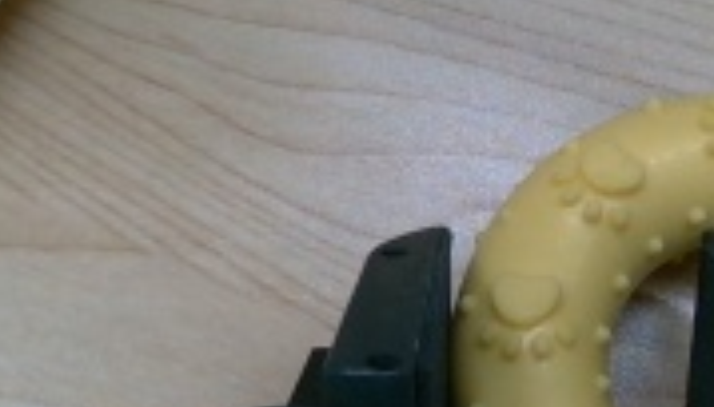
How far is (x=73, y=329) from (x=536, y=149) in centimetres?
6.7

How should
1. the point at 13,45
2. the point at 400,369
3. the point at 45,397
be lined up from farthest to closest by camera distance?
the point at 13,45, the point at 45,397, the point at 400,369

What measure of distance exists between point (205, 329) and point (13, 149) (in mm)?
40

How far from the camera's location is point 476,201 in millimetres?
119

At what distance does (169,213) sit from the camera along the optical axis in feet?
0.414

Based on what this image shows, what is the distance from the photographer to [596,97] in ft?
0.400

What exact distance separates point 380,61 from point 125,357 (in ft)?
0.177

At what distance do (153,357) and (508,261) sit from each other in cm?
5.5

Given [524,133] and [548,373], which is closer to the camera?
[548,373]

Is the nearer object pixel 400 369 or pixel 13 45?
pixel 400 369

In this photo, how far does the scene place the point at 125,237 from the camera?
126 millimetres

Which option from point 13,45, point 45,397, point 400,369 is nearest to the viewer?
point 400,369

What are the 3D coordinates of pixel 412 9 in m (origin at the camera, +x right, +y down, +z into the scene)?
(0.009, -0.029, 0.132)

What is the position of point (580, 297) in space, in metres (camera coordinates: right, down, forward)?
(0.022, 0.009, 0.083)

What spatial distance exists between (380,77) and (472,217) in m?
0.026

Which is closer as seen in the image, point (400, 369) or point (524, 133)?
point (400, 369)

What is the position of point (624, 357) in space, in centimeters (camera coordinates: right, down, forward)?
(3.3, 1.9, 10.2)

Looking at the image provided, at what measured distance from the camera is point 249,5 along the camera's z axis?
0.137 m

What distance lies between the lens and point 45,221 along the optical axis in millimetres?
129

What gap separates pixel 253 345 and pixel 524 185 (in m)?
0.045

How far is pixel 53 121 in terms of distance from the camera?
135 millimetres

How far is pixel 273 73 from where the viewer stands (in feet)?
0.433

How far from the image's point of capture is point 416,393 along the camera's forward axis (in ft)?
0.226
